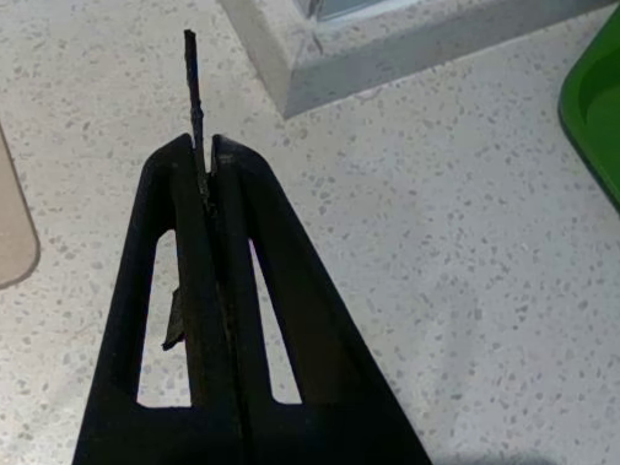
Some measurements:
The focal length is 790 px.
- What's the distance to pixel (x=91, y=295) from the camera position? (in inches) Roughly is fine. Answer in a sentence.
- Pixel (x=91, y=295) has a depth from the camera of 13 in.
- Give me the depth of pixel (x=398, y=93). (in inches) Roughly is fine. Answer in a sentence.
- Pixel (x=398, y=93) has a depth from the camera of 16 in.
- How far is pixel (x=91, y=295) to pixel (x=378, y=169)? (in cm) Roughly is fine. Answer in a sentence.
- Taking depth into account, pixel (x=91, y=295) and pixel (x=378, y=169) are 14 cm apart.
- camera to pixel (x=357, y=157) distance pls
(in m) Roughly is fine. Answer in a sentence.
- Measured from the camera, pixel (x=357, y=157) is 0.38 m away.
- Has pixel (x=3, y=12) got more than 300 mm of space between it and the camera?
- Yep
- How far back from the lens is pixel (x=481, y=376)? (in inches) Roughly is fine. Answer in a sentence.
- Looking through the camera, pixel (x=481, y=376) is about 14 in away.
